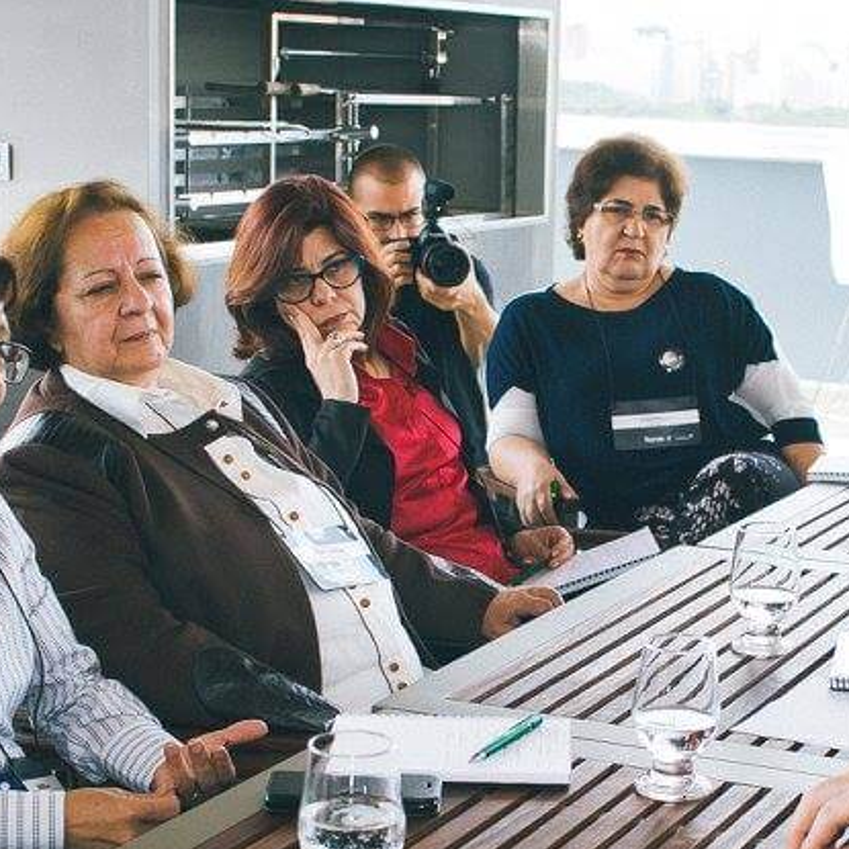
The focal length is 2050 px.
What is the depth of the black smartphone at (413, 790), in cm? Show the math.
Edge pixels: (263, 793), (443, 794)
Actual span parallel to the image plane ≈ 16.4 cm
Apparent span = sqrt((443 - 263)^2 + (794 - 793)^2) = 180 px
Depth = focal length * actual span / apparent span = 2050 * 16.4 / 180 = 186.8 cm
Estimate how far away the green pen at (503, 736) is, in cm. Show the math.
Edge pixels: (473, 762), (541, 715)
Actual span parallel to the image plane ≈ 8.3 cm
Apparent span = sqrt((541 - 473)^2 + (762 - 715)^2) = 83 px
Depth = focal length * actual span / apparent span = 2050 * 8.3 / 83 = 205.0 cm
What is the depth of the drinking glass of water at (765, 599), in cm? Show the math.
Edge pixels: (772, 522), (756, 659)
Actual span parallel to the image plane ≈ 17.2 cm
Apparent span = sqrt((772 - 756)^2 + (659 - 522)^2) = 138 px
Depth = focal length * actual span / apparent span = 2050 * 17.2 / 138 = 255.5 cm
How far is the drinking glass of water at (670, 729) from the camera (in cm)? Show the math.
Edge pixels: (675, 635), (675, 803)
Actual span parallel to the image plane ≈ 16.0 cm
Apparent span = 803 - 635 = 168 px
Depth = focal length * actual span / apparent span = 2050 * 16.0 / 168 = 195.2 cm
